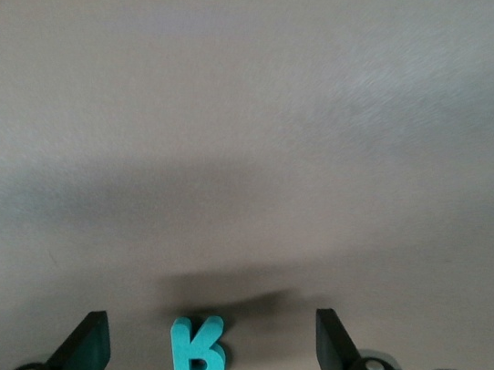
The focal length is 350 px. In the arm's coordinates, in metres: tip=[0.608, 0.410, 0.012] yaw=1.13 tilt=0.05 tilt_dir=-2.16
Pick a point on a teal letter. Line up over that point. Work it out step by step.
Teal letter: pixel (199, 355)
Where the gripper would land: (215, 302)
Error right in the picture ~ -0.008 m
Error up in the picture ~ -0.024 m
Picture right, in the arm's axes = (cos(yaw), sin(yaw)) = (cos(1.13), sin(1.13)) = (0.427, 0.904)
Picture up, in the arm's axes = (-sin(yaw), cos(yaw)) = (-0.904, 0.427)
Move = error right * picture right + error up * picture up = -0.008 * (0.427, 0.904) + (-0.024) * (-0.904, 0.427) = (0.018, -0.017) m
Goal = tip + move = (0.608, 0.410) + (0.018, -0.017) = (0.626, 0.393) m
Distance to move = sqrt(0.018**2 + (-0.017)**2) = 0.025 m
Already lined up (within 0.02 m)? 0.025 >= 0.02, so no
